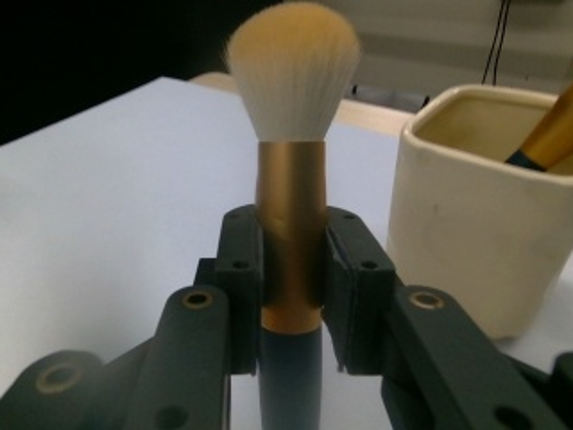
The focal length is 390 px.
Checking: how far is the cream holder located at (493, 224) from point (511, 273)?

Around 27 mm.

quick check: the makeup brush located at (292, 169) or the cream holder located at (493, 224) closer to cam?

Closer: the makeup brush

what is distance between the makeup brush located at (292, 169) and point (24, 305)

approx 277 mm

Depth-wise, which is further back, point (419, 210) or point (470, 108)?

I think point (470, 108).

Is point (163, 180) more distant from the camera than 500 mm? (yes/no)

No.

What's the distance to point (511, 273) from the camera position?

186 mm from the camera.

